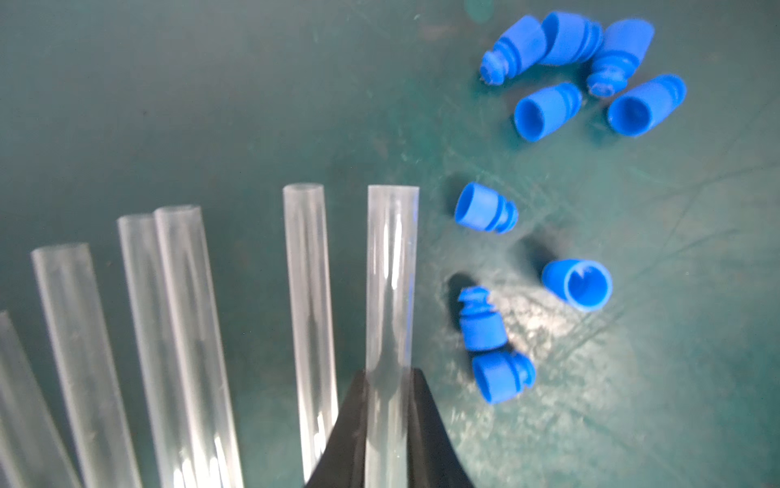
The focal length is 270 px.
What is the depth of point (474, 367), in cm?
10.7
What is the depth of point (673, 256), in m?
0.107
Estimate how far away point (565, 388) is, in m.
0.110
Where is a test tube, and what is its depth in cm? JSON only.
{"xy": [391, 263], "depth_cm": 11.0}
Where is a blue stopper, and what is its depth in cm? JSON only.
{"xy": [638, 110], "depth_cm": 9.6}
